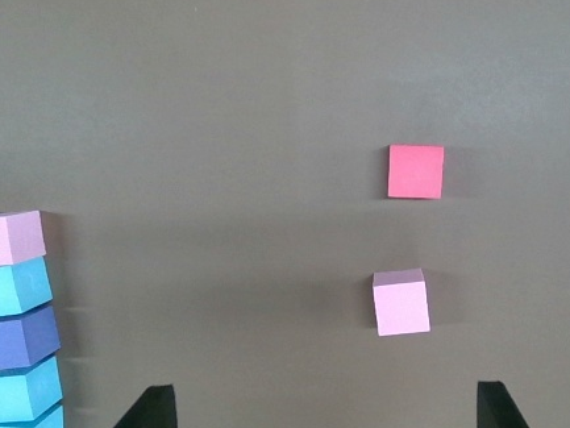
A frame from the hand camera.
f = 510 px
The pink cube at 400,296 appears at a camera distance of 59 centimeters.
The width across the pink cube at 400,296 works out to 6 centimeters.
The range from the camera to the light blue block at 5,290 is 62 centimeters.
